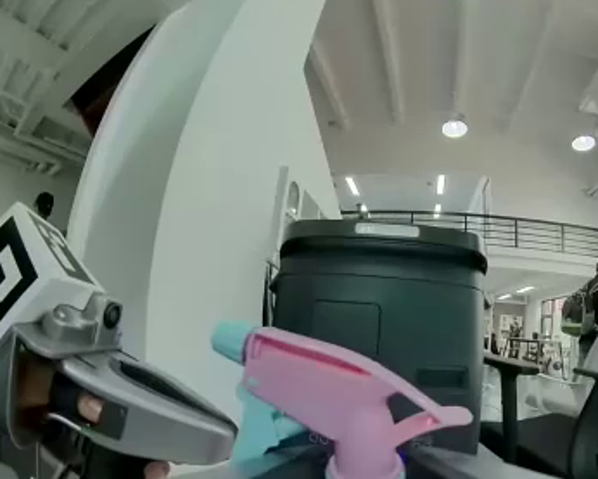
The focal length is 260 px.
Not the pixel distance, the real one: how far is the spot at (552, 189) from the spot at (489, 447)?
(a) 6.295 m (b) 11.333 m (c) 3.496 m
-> a
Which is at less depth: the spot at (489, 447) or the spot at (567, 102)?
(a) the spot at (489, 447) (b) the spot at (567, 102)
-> a
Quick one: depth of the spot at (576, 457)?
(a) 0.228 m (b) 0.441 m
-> a
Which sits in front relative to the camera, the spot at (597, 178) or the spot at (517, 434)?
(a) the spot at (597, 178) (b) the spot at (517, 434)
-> b
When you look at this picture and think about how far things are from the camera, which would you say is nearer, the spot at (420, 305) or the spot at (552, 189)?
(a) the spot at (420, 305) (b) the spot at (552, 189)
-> a
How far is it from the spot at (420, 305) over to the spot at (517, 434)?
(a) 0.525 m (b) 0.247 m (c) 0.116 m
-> a
